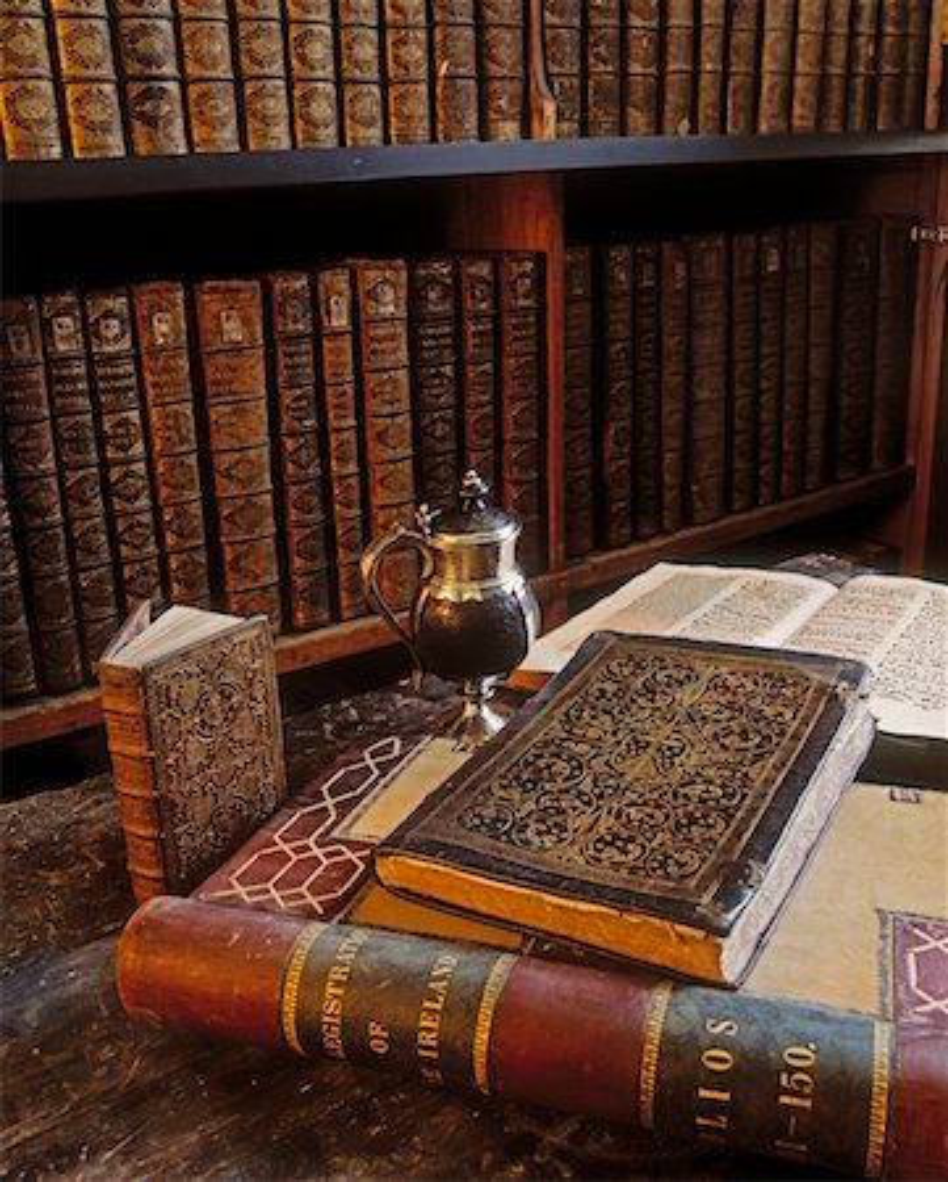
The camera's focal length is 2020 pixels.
nearer item, the tan book located at (190,742) vs the book spine located at (80,471): tan book
the tan book located at (190,742) real width (inches): 4.0
the ornate gold-tooled book cover located at (644,802) est. width (inches): 7.9
measured distance the tan book located at (190,742) to the ornate gold-tooled book cover located at (644,802) (inches): 10.4
